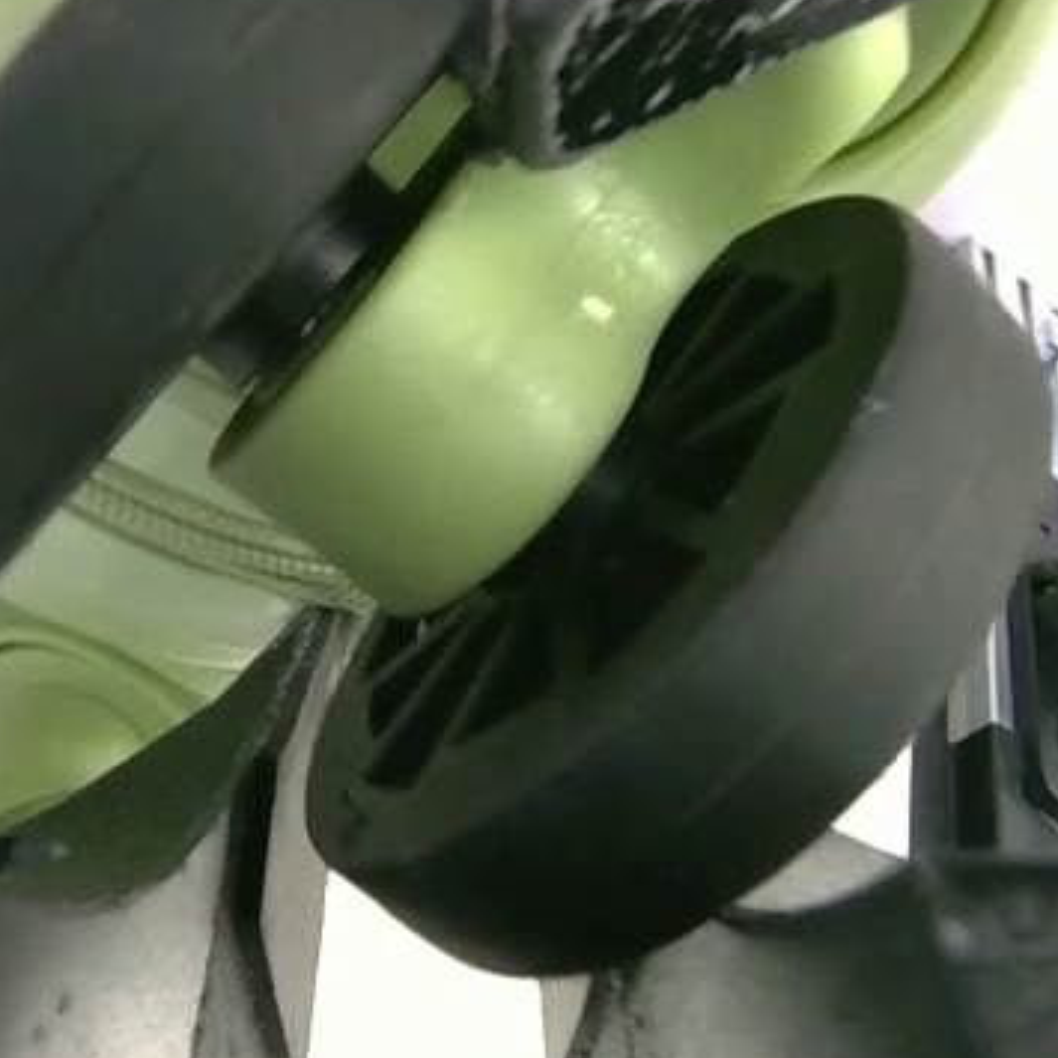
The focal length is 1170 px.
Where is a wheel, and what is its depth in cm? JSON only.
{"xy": [570, 761], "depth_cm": 5.4}
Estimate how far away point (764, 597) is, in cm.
5.2
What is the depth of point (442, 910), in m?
0.060
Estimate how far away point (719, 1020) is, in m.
0.052
